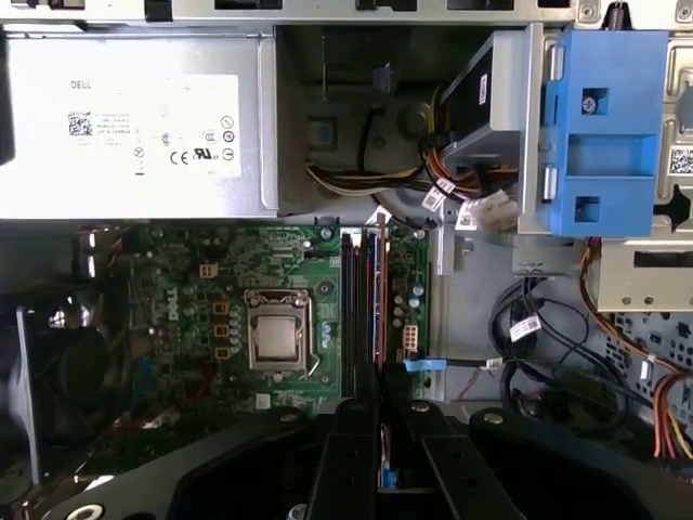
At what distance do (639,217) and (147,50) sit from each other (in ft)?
0.719

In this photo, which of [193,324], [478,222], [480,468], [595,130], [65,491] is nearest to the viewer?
[480,468]

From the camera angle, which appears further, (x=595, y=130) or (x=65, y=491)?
(x=65, y=491)

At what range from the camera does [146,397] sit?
35.2 centimetres

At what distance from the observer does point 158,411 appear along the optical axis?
0.354 metres

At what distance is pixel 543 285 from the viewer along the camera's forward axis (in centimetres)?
35.2

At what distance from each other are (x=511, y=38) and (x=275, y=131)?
0.107 metres

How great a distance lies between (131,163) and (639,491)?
0.203 metres

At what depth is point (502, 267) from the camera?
35.2 cm

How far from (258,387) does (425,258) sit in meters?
0.171

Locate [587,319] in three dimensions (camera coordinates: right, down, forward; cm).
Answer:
(20.1, 4.5, 35.5)

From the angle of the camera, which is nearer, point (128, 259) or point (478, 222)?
point (478, 222)

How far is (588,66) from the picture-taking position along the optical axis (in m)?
0.170

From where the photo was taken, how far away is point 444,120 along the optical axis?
0.279 metres

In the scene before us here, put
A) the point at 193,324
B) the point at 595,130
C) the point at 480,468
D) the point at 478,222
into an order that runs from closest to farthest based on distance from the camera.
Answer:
the point at 480,468 → the point at 595,130 → the point at 478,222 → the point at 193,324

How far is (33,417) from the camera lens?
206 mm

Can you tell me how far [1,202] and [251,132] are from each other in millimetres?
117

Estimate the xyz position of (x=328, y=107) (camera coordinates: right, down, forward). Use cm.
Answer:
(-1.4, -12.1, 32.9)

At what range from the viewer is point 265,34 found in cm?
17.9

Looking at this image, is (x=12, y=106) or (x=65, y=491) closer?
(x=12, y=106)

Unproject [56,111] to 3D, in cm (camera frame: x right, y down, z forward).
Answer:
(-12.6, -6.7, 18.4)

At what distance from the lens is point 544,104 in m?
0.179

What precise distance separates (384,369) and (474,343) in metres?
0.230
